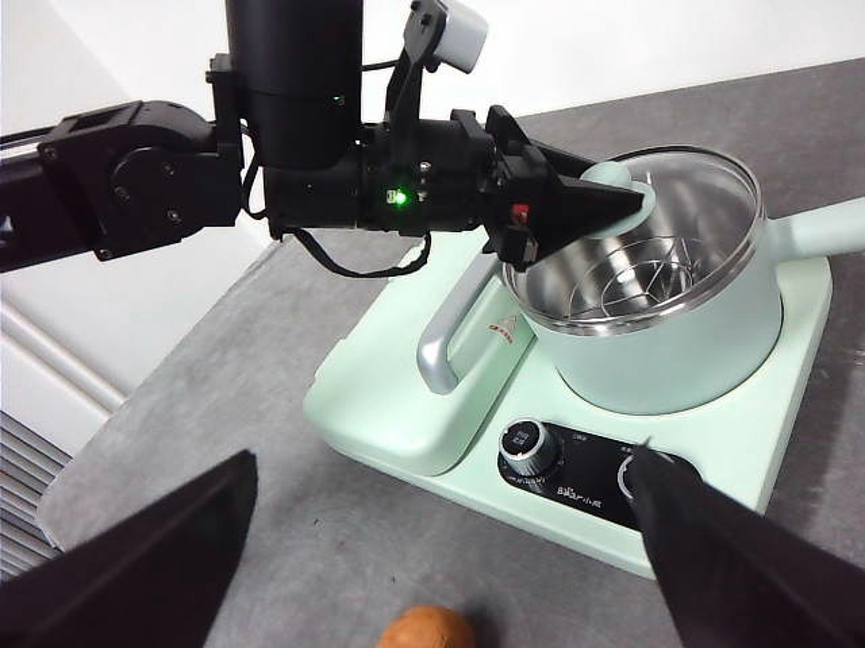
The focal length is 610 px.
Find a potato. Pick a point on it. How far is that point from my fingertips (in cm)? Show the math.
Where the fingertips would meet: at (448, 468), depth ~ 12.3 cm
Potato: at (426, 629), depth ~ 36.9 cm
Forward = object depth - fingertip depth = 36.9 - 12.3 = 24.6 cm
Right of the fingertips ~ -1.1 cm
Down from the fingertips ~ 15.6 cm
Straight-line distance = sqrt(forward**2 + right**2 + down**2) = sqrt(24.6**2 + (-1.1)**2 + 15.6**2) = 29.2 cm
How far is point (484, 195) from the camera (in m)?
0.315
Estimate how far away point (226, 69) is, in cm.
27.5
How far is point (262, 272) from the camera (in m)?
0.948
